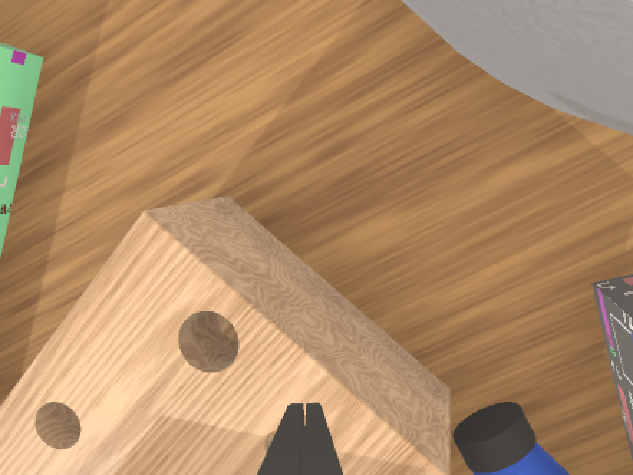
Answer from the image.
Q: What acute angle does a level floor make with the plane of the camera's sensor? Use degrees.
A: 14°.
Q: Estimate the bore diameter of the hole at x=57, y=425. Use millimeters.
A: 18 mm.
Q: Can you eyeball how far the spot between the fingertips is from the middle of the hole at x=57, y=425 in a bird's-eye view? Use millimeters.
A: 110 mm.
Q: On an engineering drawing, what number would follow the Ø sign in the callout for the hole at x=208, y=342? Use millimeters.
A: 21 mm.
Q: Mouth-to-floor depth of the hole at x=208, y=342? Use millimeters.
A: 34 mm.
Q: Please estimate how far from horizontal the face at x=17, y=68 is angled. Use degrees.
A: 90°.
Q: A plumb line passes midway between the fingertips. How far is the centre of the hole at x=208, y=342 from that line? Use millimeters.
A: 46 mm.
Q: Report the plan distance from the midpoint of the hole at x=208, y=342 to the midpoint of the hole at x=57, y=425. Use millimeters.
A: 66 mm.
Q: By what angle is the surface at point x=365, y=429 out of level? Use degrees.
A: 0°.
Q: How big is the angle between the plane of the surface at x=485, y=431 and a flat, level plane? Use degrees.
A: 90°.
